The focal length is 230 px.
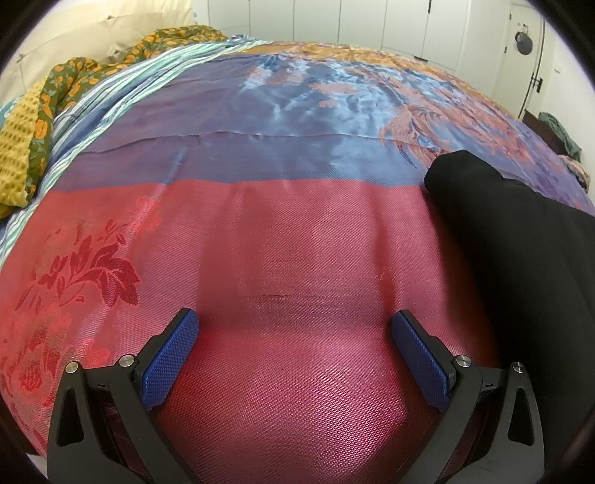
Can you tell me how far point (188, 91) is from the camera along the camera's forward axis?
296 millimetres

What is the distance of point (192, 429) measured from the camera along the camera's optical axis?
6.6 cm

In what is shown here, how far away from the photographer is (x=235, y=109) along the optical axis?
0.784ft

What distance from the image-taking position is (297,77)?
336 millimetres

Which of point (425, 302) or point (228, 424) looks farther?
point (425, 302)

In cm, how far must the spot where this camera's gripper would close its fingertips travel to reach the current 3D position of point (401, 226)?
8.5

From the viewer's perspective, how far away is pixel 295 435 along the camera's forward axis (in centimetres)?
6.8

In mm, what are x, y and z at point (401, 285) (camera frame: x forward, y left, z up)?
(112, -58, -21)

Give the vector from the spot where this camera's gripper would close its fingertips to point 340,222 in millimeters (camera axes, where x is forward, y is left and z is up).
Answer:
(6, -29, 49)

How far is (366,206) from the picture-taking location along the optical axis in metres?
0.146

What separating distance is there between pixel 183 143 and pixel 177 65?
0.498m

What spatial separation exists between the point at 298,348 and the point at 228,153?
163mm

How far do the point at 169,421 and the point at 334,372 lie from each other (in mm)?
77

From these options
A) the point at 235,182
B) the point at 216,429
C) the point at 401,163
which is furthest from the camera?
the point at 401,163

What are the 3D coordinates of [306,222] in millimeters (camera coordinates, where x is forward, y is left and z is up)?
(137, -8, 15)

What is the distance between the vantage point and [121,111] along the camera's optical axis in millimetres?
276

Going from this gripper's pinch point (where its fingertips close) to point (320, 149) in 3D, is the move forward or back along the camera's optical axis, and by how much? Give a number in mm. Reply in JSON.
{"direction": "forward", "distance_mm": 56}

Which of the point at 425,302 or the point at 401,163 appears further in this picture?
the point at 401,163

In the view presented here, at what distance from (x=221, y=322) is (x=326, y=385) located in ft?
0.183

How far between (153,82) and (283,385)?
1.964 feet

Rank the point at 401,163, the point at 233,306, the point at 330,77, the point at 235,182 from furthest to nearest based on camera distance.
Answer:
the point at 330,77 → the point at 401,163 → the point at 235,182 → the point at 233,306

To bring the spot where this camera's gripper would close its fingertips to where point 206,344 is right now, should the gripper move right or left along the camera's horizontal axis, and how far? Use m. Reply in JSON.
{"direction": "left", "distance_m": 0.041}

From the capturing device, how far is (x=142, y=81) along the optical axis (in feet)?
1.139

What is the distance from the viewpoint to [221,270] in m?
0.116

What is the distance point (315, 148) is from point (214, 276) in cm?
13.9

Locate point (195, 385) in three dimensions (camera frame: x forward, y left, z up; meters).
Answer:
(0.081, 0.043, -0.061)

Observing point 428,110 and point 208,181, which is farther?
point 428,110
